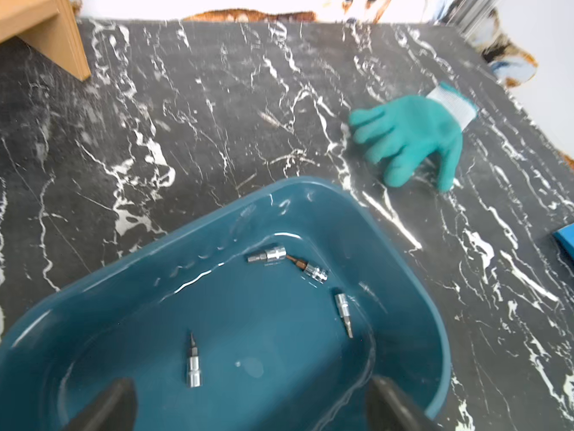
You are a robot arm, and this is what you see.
What's the distance from my viewpoint to the storage box at (118, 291), in millimeters?

179 mm

aligned with the storage box at (118, 291) within 40 mm? Return a boolean.

false

